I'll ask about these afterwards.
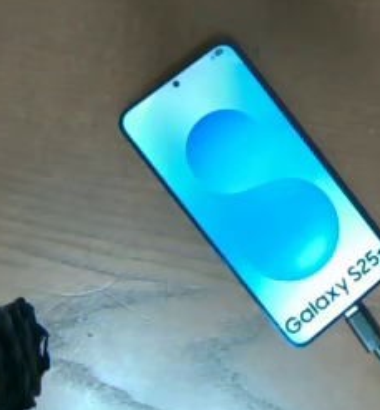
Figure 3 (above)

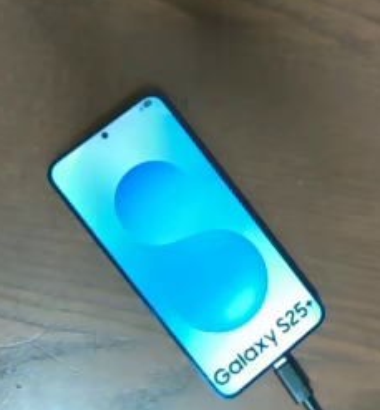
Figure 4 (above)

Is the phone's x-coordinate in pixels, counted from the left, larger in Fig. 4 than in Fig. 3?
no
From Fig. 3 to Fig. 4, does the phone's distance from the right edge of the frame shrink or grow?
grow
